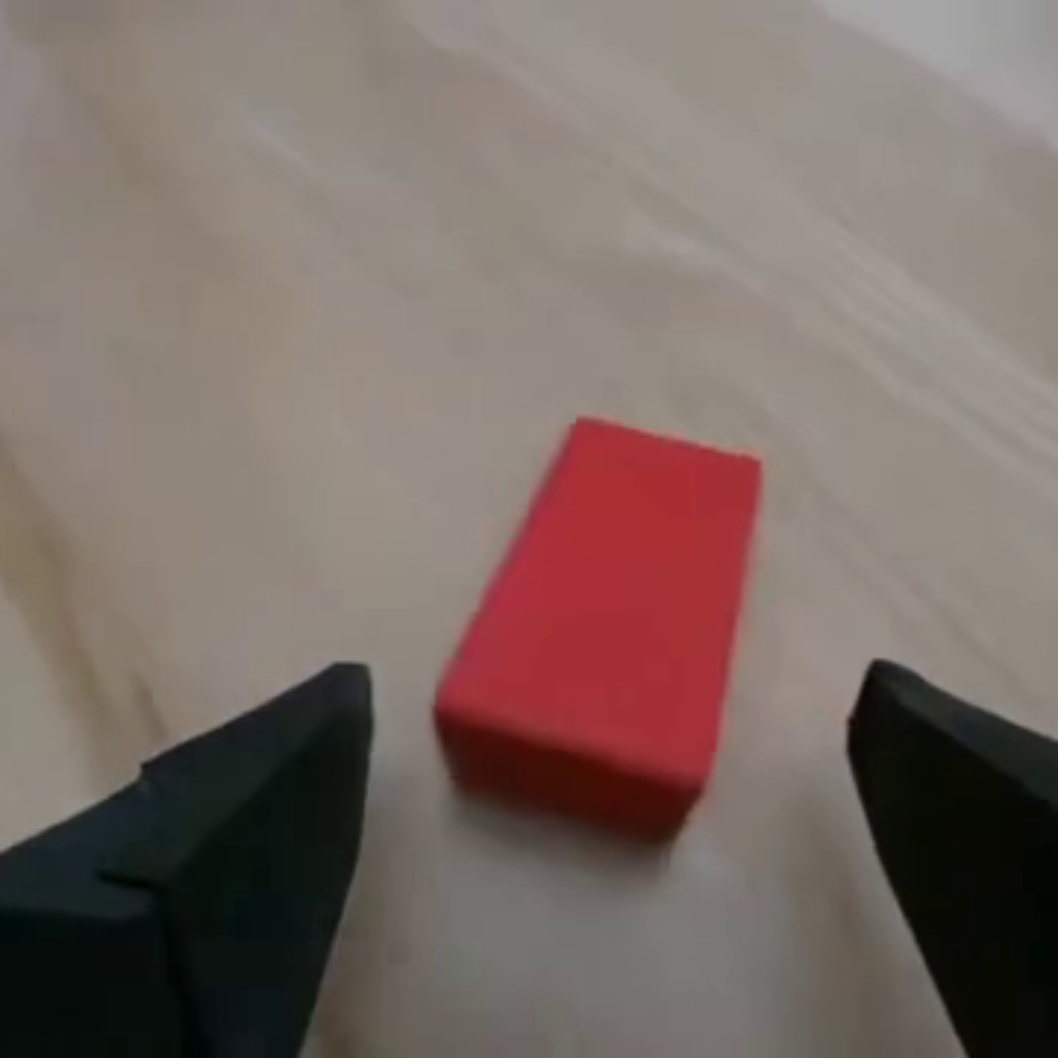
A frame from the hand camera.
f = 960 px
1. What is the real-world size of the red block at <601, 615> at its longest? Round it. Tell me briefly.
End to end, the red block at <601, 615> spans about 5 cm.
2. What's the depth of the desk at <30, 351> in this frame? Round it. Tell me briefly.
Seen from the camera, the desk at <30, 351> lies at a depth of 16 cm.
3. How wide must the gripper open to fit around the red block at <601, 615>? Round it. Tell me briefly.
The real-world width of the red block at <601, 615> is close to 3 cm.
